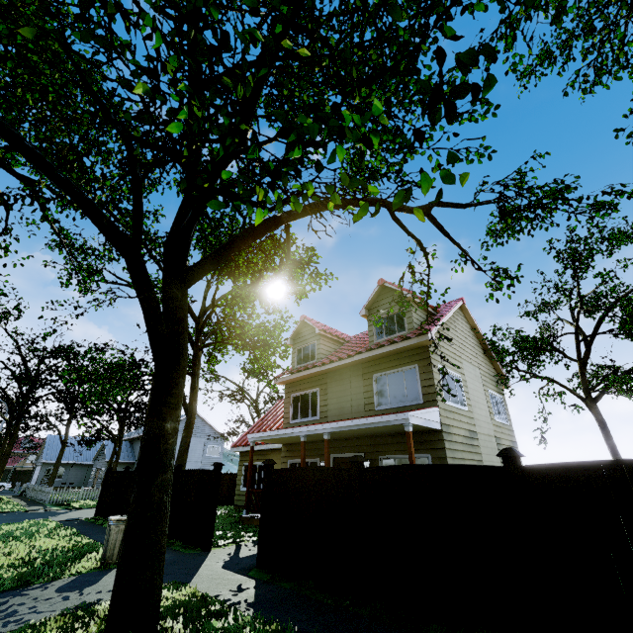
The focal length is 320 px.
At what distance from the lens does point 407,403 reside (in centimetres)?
1131

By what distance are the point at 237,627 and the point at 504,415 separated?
1510cm

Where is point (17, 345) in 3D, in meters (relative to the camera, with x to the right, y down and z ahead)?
(-25.48, 2.48, 26.95)

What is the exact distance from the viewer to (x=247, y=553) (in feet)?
27.7

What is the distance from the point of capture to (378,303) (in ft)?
45.4

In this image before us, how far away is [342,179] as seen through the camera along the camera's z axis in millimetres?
2650

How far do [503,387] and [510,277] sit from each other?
876cm

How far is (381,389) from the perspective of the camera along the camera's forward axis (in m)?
12.4

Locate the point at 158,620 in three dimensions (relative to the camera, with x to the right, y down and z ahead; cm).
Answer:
(-213, 411, 427)

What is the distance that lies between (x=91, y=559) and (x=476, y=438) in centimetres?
1239

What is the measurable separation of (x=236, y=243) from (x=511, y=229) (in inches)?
351

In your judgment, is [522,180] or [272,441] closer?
[522,180]

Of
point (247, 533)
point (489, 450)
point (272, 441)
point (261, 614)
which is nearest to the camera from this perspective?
point (261, 614)

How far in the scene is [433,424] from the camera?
9930 millimetres

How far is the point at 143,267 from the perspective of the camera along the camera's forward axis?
5742 mm

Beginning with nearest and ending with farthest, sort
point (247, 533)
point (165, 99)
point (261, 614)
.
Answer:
point (165, 99) < point (261, 614) < point (247, 533)

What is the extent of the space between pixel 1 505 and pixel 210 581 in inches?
1008

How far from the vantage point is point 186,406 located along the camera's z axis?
63.7 feet

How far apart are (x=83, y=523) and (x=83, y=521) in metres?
0.95

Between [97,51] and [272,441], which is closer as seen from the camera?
[97,51]

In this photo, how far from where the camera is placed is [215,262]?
21.8 ft

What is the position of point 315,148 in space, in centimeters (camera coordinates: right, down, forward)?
(-6, -675, 1274)
